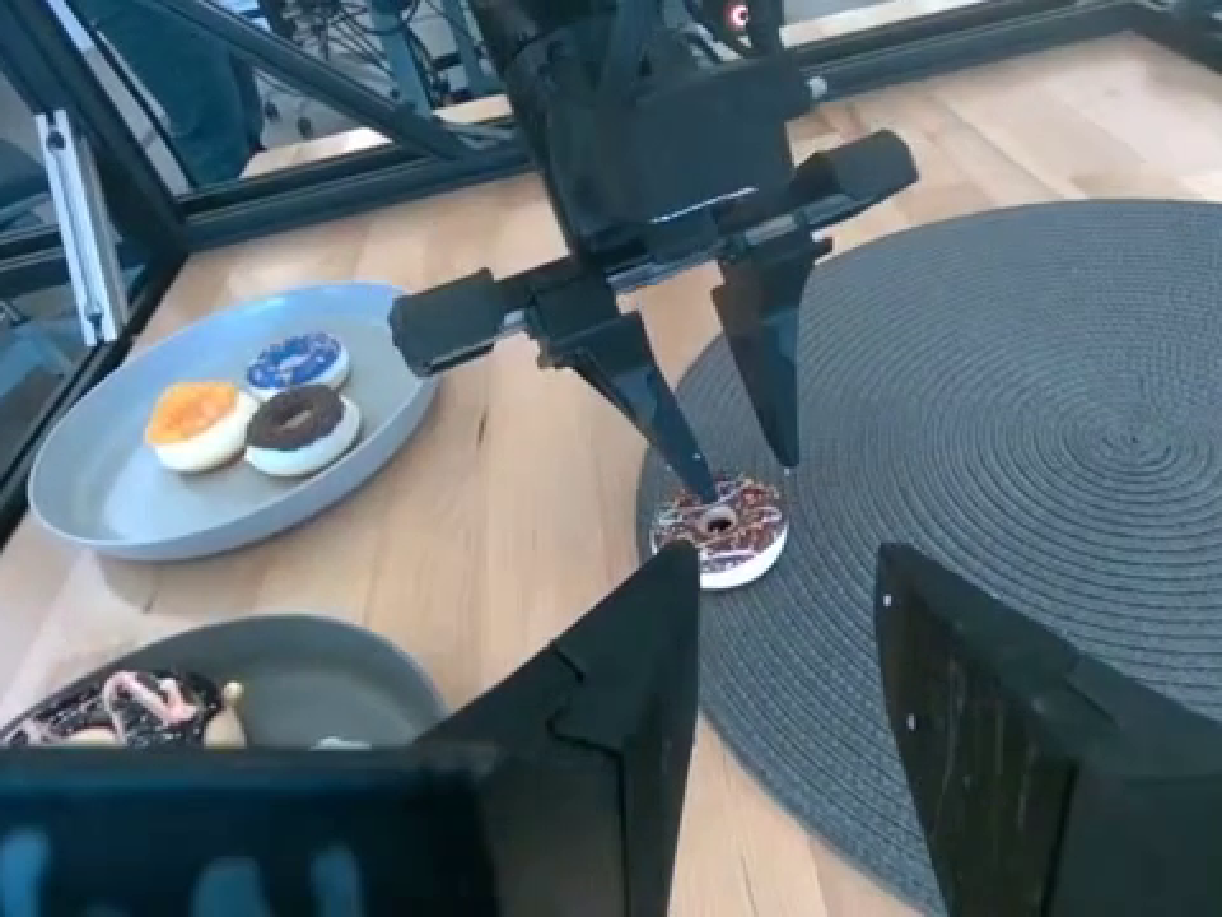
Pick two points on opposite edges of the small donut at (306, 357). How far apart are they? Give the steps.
True size ≈ 4.7 cm
Edge pixels: (249, 371), (347, 357)
Apparent size = √((347 − 249)² + (371 − 357)²) = 99 px
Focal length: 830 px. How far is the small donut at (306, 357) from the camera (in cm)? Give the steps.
Distance from the camera = focal length × true size / apparent size = 830 × 4.7 / 99 = 39.4 cm
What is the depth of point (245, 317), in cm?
46.6
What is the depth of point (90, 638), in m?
0.33
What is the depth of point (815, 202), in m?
0.28
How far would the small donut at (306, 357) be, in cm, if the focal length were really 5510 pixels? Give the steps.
Distance from the camera = focal length × true size / apparent size = 5510 × 4.7 / 99 = 261.6 cm
